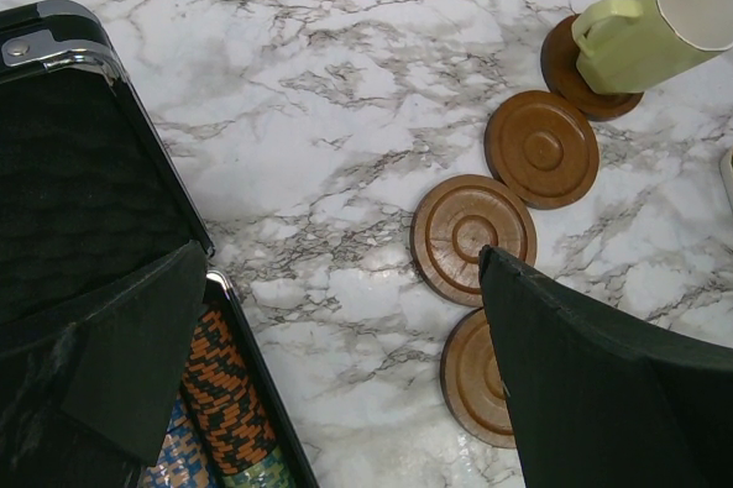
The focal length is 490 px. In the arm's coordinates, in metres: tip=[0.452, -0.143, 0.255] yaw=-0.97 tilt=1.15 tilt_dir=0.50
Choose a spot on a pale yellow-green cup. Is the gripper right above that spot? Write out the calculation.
Pale yellow-green cup: pixel (684, 15)
Going straight down, the gripper lands at: (285, 300)
Error right in the image ≈ 0.284 m
Error up in the image ≈ 0.209 m
Image right, in the arm's axes = (cos(yaw), sin(yaw)) = (cos(-0.97), sin(-0.97)) = (0.565, -0.825)
Image up, in the arm's axes = (-sin(yaw), cos(yaw)) = (0.825, 0.565)
Move = error right · image right + error up · image up = 0.284 · (0.565, -0.825) + 0.209 · (0.825, 0.565) = (0.333, -0.116) m
Goal = tip + move = (0.452, -0.143) + (0.333, -0.116) = (0.785, -0.259) m
Distance to move = √(0.333² + (-0.116)²) = 0.353 m
Lined up (within 0.02 m)? 0.353 ≥ 0.02, so no
